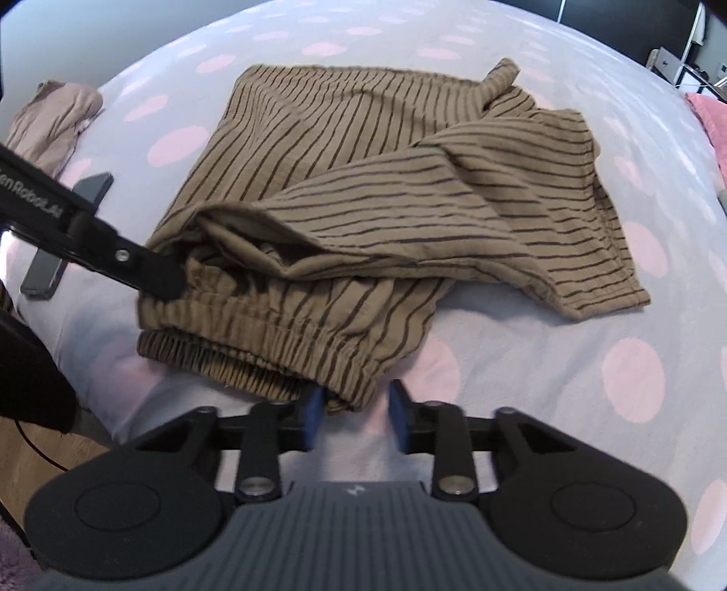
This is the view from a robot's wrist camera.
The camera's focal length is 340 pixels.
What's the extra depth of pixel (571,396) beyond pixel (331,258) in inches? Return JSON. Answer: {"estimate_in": 1.2}
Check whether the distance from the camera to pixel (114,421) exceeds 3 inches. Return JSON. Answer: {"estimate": true}
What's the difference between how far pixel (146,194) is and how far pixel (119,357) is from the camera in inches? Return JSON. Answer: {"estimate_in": 3.0}
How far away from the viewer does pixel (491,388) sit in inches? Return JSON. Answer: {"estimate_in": 7.4}
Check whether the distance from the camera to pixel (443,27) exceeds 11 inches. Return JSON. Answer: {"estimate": true}
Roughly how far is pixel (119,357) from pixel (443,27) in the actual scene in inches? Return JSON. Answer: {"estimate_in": 32.2}
